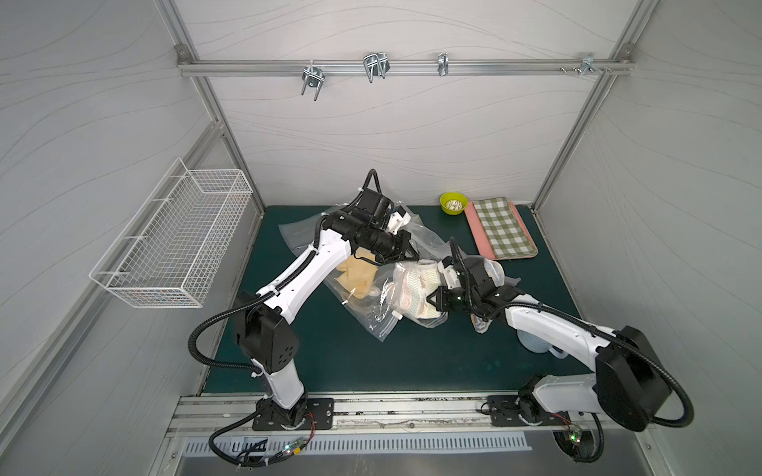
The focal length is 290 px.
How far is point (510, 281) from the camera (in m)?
0.985
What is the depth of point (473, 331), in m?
0.901
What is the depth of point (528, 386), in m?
0.671
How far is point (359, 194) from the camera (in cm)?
64.1
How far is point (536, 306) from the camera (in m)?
0.555
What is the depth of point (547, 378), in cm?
65.5
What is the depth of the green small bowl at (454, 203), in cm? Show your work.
Real span ≈ 12.0 cm
Edge pixels: (439, 203), (469, 203)
Span in pixels = 469 - 439 = 30 px
Distance from the camera = focal length · real span / span in pixels = 290 · 12.0 / 30 = 116.0 cm
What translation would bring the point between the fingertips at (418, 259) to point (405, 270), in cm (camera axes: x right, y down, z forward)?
-3.7, 2.5, -4.0
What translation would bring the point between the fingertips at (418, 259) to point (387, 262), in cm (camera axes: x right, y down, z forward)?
-8.2, 0.4, -4.2
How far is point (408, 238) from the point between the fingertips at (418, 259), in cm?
9.6
